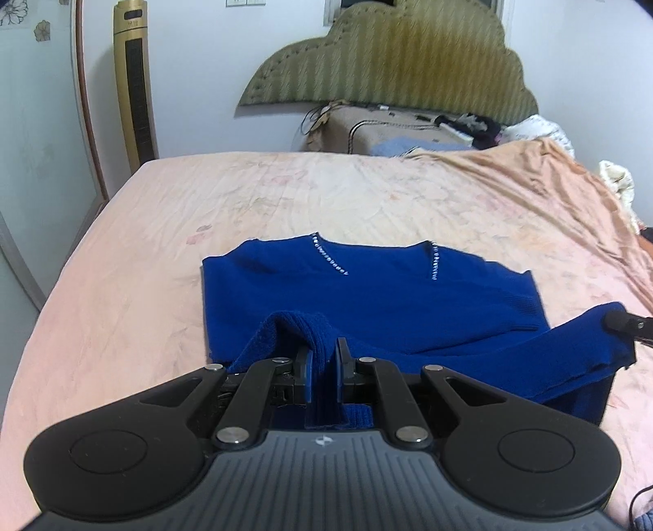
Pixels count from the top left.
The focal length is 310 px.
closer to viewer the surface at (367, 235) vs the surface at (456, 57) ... The surface at (367, 235)
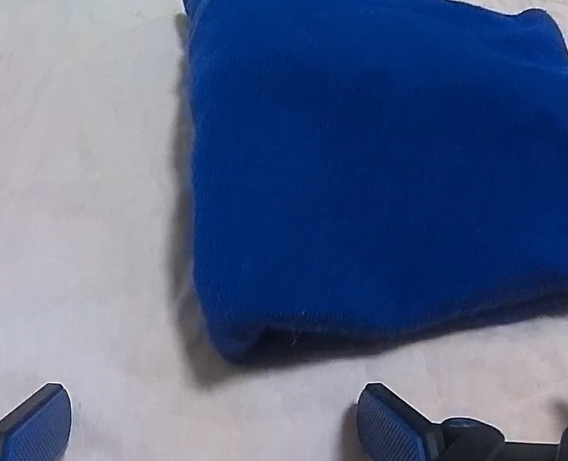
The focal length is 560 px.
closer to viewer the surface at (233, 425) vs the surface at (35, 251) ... The surface at (233, 425)
